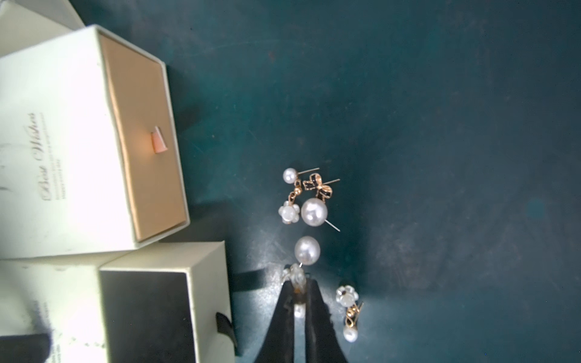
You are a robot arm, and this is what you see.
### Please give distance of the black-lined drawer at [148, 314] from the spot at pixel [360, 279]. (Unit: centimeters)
10.8 cm.

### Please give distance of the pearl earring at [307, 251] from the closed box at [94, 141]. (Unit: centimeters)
11.5 cm.

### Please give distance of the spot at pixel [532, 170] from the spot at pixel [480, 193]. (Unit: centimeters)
2.4 cm.

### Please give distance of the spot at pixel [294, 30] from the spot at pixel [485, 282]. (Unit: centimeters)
15.9 cm.

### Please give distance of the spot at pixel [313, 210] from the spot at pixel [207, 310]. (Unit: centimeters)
7.0 cm.

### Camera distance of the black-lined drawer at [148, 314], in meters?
0.096 m.

